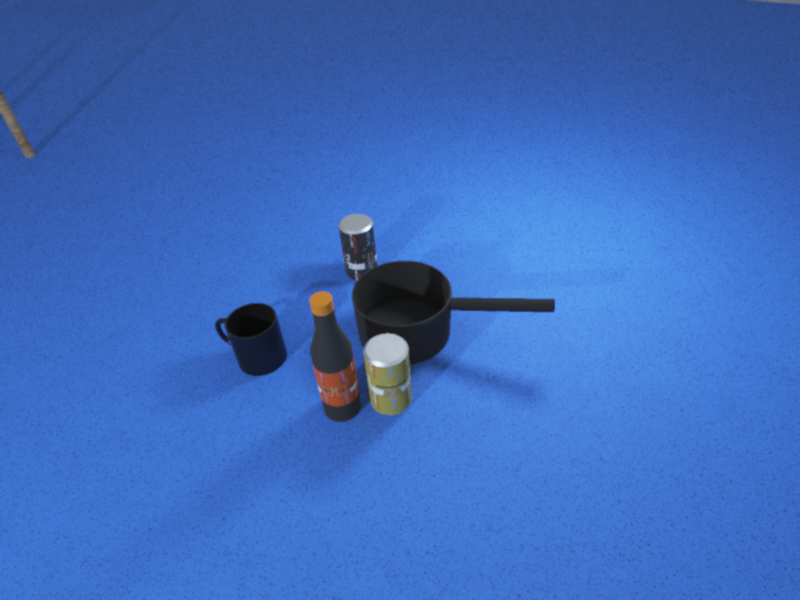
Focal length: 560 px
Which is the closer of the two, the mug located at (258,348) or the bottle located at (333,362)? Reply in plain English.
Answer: The nearer one is the bottle.
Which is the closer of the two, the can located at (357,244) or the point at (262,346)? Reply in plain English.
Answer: The nearer one is the point at (262,346).
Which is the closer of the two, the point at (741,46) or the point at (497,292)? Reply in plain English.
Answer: The nearer one is the point at (497,292).
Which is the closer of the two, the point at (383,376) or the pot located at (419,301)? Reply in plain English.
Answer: The nearer one is the point at (383,376).
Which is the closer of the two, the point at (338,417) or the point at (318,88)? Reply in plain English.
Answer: The nearer one is the point at (338,417).
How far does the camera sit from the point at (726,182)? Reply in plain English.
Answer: Roughly 1317 mm from the viewpoint.
